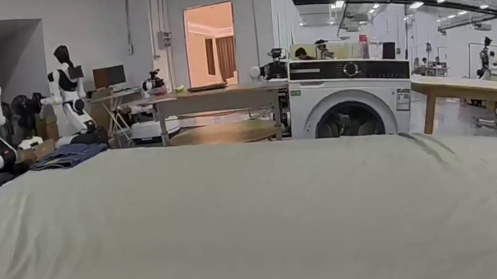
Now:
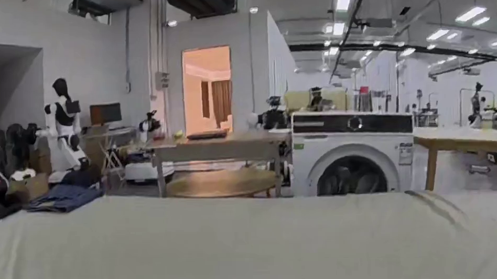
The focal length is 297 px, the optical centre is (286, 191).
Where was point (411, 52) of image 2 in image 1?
[420, 5]
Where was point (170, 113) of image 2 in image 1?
[174, 71]
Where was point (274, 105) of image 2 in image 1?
[276, 57]
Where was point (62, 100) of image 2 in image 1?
[64, 67]
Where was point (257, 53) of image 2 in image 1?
[260, 7]
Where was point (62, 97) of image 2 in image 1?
[64, 63]
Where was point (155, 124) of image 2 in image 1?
[158, 82]
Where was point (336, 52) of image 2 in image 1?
[342, 5]
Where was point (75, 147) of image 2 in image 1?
[80, 111]
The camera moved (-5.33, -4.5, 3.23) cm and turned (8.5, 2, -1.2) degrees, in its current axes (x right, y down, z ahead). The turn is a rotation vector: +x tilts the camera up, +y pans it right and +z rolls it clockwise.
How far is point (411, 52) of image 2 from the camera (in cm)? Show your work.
Match in image 1: (420, 5)
Lens distortion: too large to triangulate
Estimated depth ≈ 691.2 cm
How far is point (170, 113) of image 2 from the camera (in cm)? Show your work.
Match in image 1: (174, 71)
Lens distortion: too large to triangulate
Estimated depth ≈ 621.2 cm
